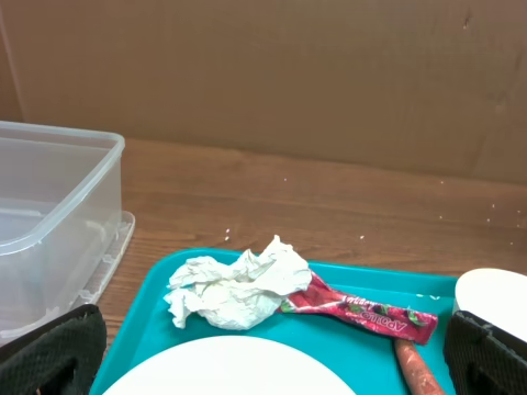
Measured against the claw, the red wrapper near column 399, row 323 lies right.
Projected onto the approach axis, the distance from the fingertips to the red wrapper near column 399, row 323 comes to 141 mm.
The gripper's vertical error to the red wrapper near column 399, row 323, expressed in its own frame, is 142 mm down.
